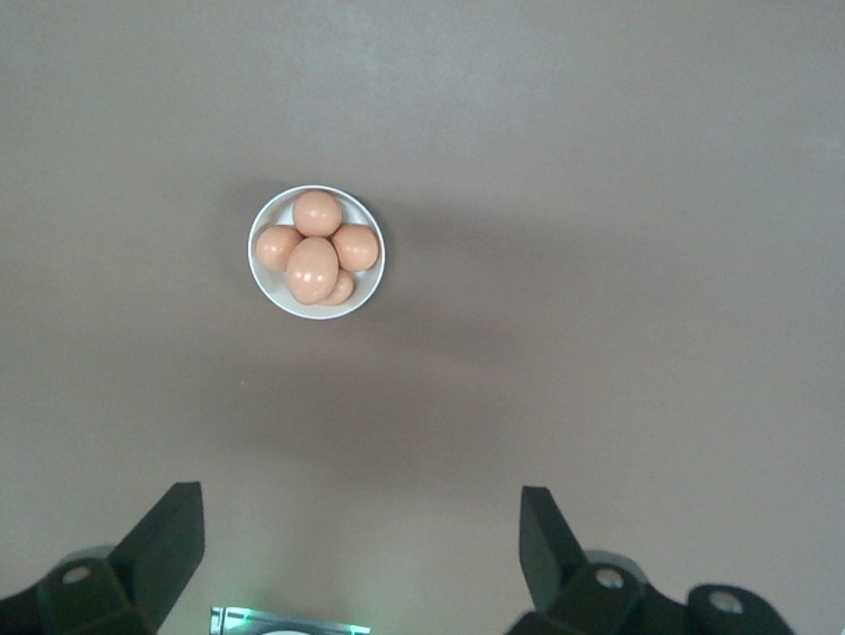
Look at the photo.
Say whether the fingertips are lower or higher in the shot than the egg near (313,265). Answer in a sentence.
In the shot, the fingertips appear lower than the egg near (313,265).
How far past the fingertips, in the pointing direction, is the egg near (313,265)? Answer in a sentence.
The axial distance from the jaws to the egg near (313,265) is 28.9 centimeters.
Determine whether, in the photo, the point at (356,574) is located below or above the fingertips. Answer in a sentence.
In the photo, the point at (356,574) is below the fingertips.
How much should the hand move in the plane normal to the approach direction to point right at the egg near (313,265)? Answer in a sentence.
In the gripper's frame, pointing the fingers straight at the egg near (313,265) calls for a shift of 6.0 centimeters left and 5.7 centimeters up.
